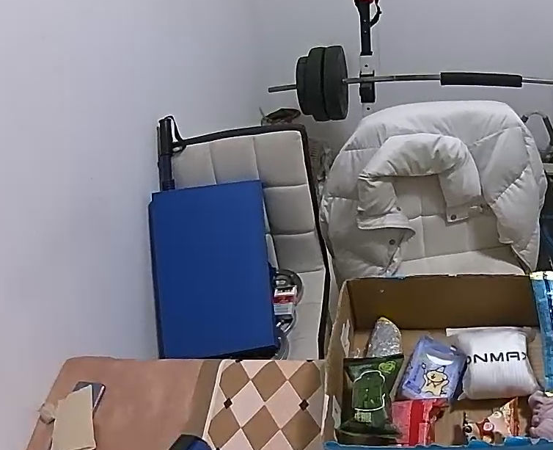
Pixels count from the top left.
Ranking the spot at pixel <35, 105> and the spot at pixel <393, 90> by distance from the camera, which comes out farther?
The spot at pixel <393, 90>

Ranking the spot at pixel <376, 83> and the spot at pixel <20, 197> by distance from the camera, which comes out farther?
The spot at pixel <376, 83>

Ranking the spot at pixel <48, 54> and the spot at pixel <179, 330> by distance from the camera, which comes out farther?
The spot at pixel <179, 330>

